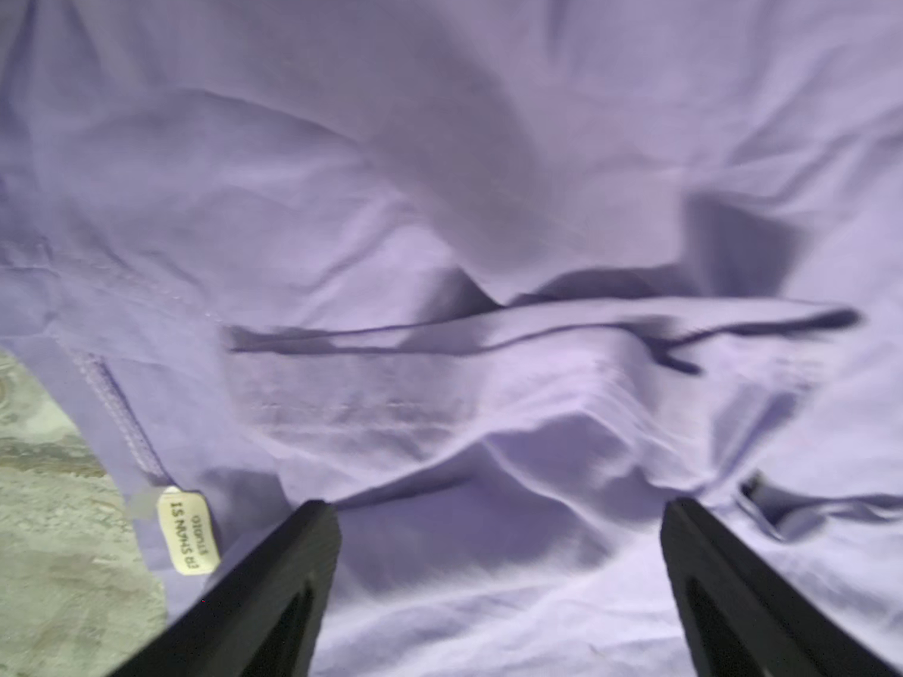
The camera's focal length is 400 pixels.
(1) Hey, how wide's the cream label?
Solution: 2.0 centimetres
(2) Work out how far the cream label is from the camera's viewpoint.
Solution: 16.0 centimetres
